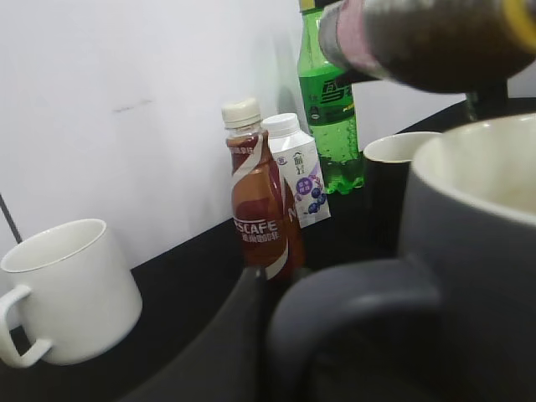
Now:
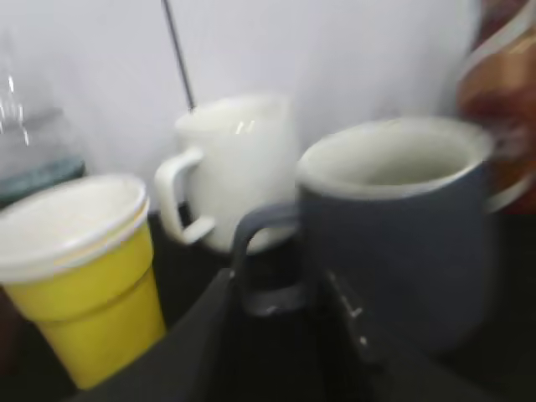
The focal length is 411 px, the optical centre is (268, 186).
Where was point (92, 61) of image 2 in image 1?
out of view
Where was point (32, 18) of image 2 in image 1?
out of view
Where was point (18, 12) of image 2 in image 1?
out of view
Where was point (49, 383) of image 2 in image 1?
out of view
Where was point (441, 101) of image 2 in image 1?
hidden
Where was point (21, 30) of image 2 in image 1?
out of view
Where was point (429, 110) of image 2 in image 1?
hidden
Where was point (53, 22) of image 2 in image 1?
out of view
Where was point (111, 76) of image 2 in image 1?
out of view
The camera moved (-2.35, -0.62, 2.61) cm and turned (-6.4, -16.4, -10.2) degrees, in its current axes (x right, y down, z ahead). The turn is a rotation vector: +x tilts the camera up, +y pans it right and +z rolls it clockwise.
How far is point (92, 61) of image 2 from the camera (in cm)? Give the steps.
In image 1: out of view, so can't triangulate
Depth by eye ≈ 34.8 cm
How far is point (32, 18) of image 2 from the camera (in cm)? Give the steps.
In image 1: out of view, so can't triangulate
Depth by eye ≈ 32.5 cm
